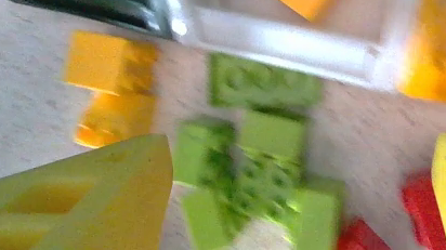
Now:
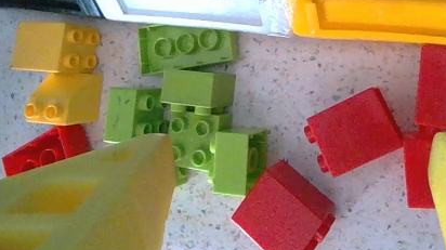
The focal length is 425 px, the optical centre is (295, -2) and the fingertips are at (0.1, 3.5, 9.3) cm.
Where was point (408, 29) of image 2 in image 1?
out of view
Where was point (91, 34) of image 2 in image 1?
[149, 49]
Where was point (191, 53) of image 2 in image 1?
[267, 89]
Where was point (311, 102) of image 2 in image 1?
[395, 158]
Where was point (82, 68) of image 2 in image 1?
[138, 88]
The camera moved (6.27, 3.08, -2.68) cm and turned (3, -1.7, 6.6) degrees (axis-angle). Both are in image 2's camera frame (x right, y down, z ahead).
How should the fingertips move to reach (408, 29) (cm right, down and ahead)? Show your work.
Same point in image 1: out of view, so can't triangulate
Depth: about 20.8 cm
Right of the camera = (x - centre x) * depth / focal length = (408 - 295) * 20.8 / 425 = 5.5 cm
Down from the camera = (y - centre y) * depth / focal length = (29 - (-2)) * 20.8 / 425 = 1.5 cm
Offset = (right, down, depth) - fingertips = (5.5, 1.5, 20.8) - (0.1, 3.5, 9.3) = (5.4, -2.0, 11.5) cm
Is that point where the fingertips would close? no
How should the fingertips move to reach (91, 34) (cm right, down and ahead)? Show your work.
Same point in image 1: (149, 49)
Lens distortion: small
Corrected for the turn = (149, 49) rotated by (-3, 1.7, -6.6) degrees = (170, 87)
Parallax in x = 170 - 91 = 79 px
Pixels from centre = 170 - 295 = -125 px
Depth = (focal length * move right - pixels from centre * move ahead) / parallax = (425 * 6.27 - (-125) * (-2.68)) / 79 = (2664.75 - 335) / 79 = 2329.75 / 79 = 29.5 cm
Right of the camera = (x - centre x) * depth / focal length = (91 - 295) * 29.5 / 425 = -14.2 cm
Down from the camera = (y - centre y) * depth / focal length = (34 - (-2)) * 29.5 / 425 = 2.5 cm
Offset = (right, down, depth) - fingertips = (-14.2, 2.5, 29.5) - (0.1, 3.5, 9.3) = (-14.3, -1.0, 20.2) cm
Is that point where the fingertips would close? no
